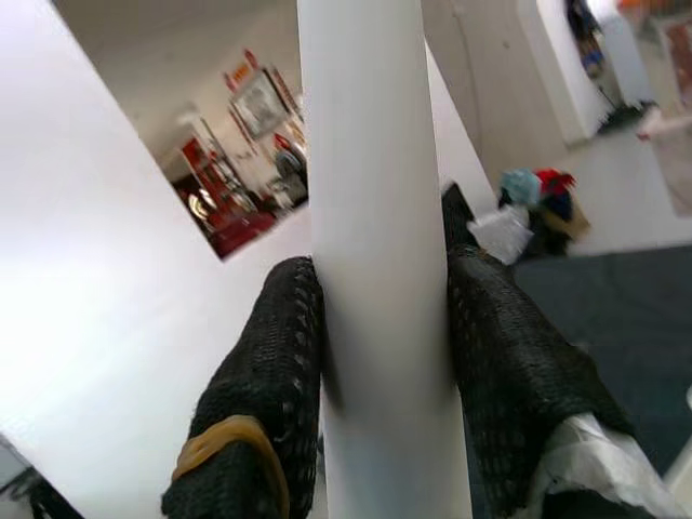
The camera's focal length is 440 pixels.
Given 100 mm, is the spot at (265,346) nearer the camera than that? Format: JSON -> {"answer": true}
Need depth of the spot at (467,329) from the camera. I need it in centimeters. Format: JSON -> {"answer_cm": 7.9}
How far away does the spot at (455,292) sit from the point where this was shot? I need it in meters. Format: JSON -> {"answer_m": 0.085}
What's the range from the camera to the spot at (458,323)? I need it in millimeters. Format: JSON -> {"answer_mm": 83}
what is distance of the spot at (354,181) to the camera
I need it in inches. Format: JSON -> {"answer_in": 3.2}
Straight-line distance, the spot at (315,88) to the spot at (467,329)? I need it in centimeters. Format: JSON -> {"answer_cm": 5.4}
